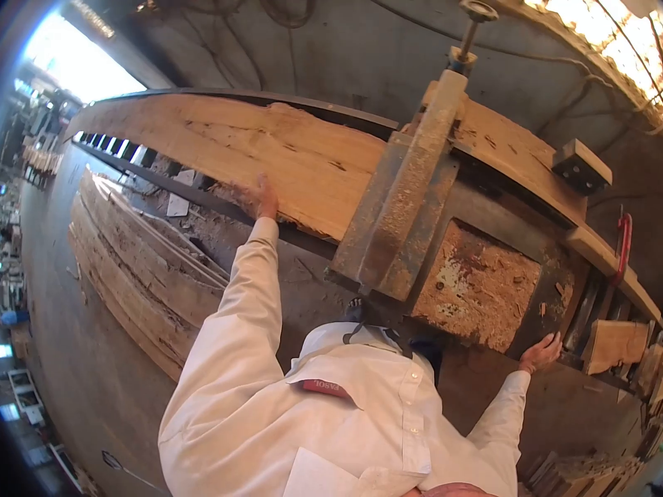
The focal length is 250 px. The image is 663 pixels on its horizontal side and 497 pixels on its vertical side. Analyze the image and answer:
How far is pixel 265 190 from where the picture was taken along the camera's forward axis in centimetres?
58.9

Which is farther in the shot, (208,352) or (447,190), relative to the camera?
(447,190)

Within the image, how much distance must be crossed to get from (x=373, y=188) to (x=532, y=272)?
49.4cm

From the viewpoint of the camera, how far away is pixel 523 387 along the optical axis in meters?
0.413

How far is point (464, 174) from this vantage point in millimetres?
568

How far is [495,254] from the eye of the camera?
566mm

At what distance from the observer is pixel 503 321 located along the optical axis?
1.782ft

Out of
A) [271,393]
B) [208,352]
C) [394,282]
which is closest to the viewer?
[271,393]

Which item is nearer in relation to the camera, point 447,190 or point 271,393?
point 271,393

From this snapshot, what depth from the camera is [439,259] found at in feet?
1.916

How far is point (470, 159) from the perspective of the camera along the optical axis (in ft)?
1.746

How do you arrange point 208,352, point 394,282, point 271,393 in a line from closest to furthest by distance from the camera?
point 271,393
point 208,352
point 394,282

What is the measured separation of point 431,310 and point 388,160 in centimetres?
38.4

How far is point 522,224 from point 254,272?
0.687 meters

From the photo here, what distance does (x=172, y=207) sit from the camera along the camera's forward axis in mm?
1894

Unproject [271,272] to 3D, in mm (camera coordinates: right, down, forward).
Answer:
(-118, 46, 489)

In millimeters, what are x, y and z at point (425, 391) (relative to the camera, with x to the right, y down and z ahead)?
(158, 248, 366)

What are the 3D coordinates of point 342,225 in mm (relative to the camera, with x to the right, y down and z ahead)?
(24, -52, 575)

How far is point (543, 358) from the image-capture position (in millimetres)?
456

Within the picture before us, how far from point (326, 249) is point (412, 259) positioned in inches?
8.31

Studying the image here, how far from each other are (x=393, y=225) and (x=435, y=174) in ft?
0.844

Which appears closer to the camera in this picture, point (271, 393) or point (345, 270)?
point (271, 393)

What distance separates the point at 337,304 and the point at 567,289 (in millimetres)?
1247
